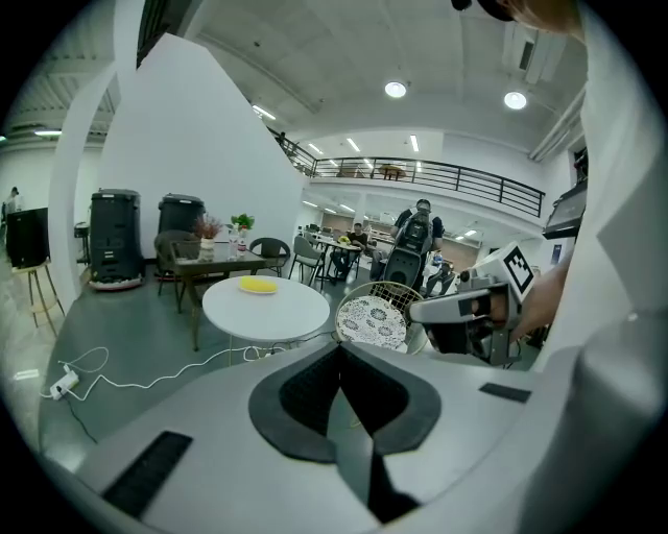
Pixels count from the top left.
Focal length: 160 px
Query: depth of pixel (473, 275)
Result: Around 7.9 inches.
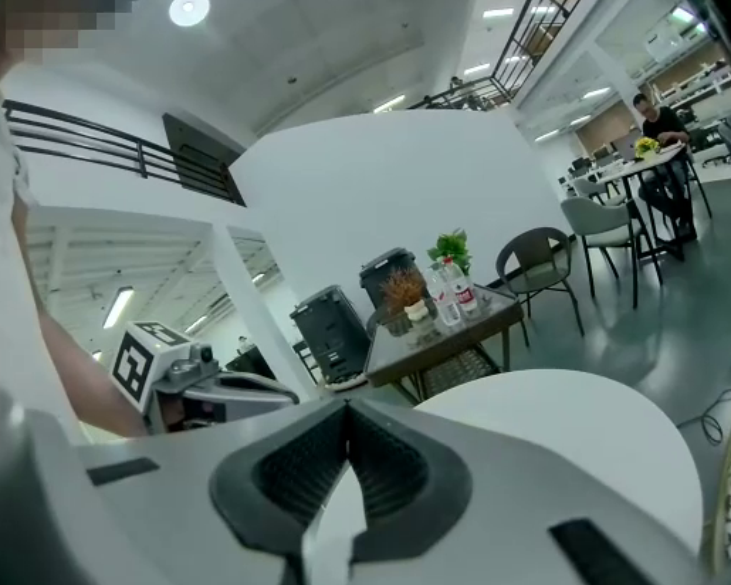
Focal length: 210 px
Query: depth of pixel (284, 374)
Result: Around 88.2 inches.
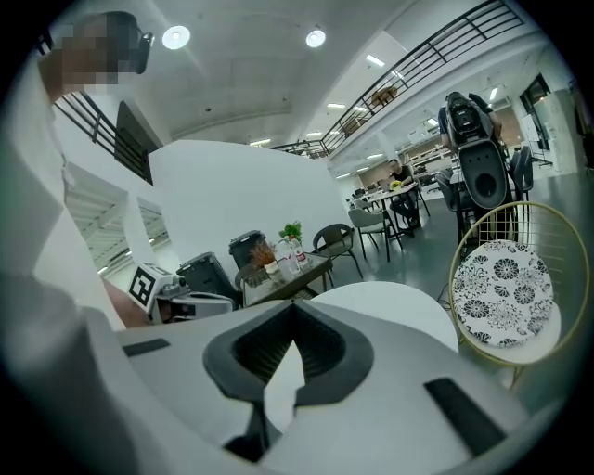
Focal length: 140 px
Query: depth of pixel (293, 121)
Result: Around 180.2 inches.
